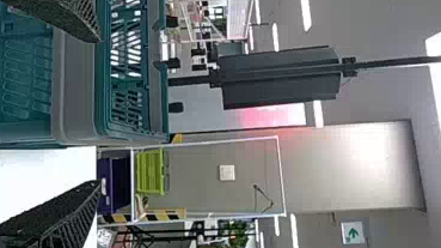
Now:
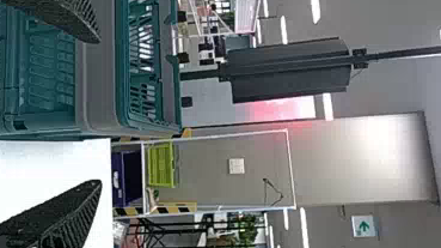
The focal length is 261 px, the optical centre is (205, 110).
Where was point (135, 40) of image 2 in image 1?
[123, 45]
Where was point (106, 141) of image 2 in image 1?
[91, 149]
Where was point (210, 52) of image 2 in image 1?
[203, 57]
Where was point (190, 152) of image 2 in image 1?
[181, 159]
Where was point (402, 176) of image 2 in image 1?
[390, 184]
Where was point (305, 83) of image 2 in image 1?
[296, 90]
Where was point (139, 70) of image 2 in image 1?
[126, 75]
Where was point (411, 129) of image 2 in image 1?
[399, 139]
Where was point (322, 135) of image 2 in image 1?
[312, 143]
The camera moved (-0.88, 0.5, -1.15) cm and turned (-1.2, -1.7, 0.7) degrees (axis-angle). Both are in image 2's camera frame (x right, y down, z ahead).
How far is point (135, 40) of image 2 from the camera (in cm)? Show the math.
In image 1: (123, 45)
Lens distortion: small
Without the rotation = (123, 45) rotated by (1.2, 1.7, -0.7) degrees = (130, 41)
Disparity in x = 130 - 135 = -5 px, too small to triangulate
Depth ≈ 61.2 cm
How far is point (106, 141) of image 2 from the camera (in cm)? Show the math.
In image 1: (91, 149)
Lens distortion: small
Without the rotation = (91, 149) rotated by (1.2, 1.7, -0.7) degrees = (101, 144)
Disparity in x = 101 - 106 = -5 px, too small to triangulate
Depth ≈ 76.1 cm
